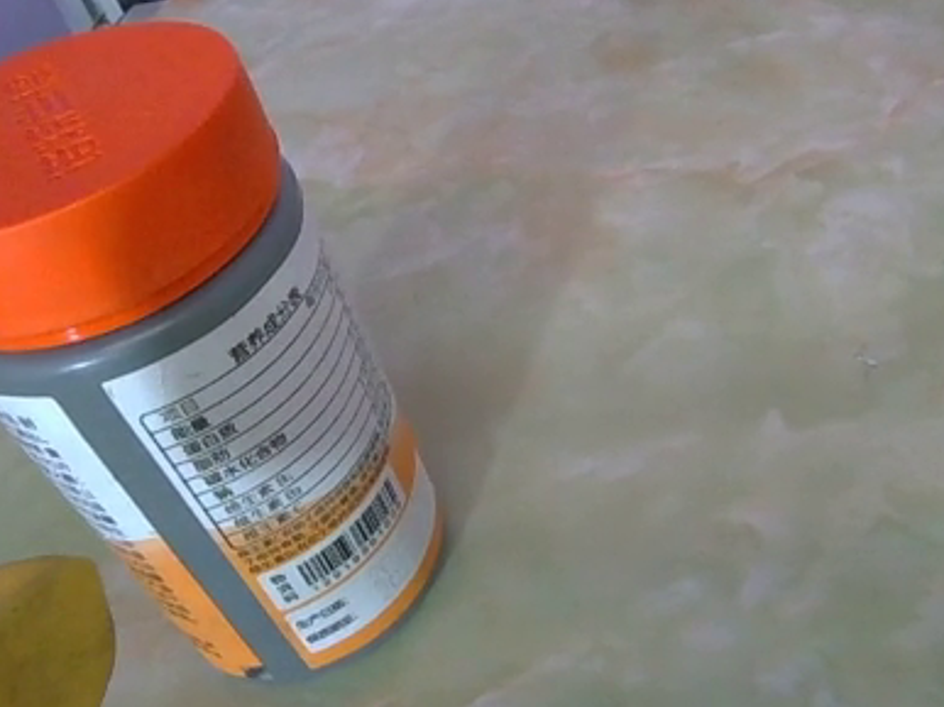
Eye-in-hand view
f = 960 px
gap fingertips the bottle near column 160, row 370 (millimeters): 62
